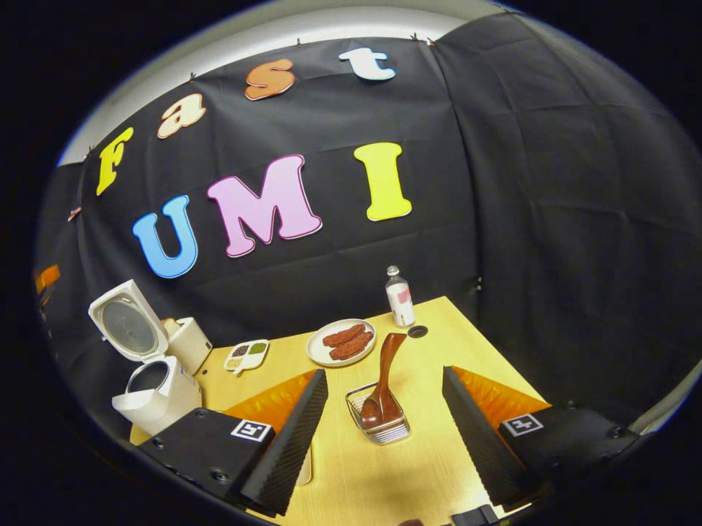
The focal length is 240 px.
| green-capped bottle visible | N |
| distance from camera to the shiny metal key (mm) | not in this picture |
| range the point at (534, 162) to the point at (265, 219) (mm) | 858 |
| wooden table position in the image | (423, 364) |
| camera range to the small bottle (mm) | 559 |
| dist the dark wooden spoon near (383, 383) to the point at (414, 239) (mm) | 583 |
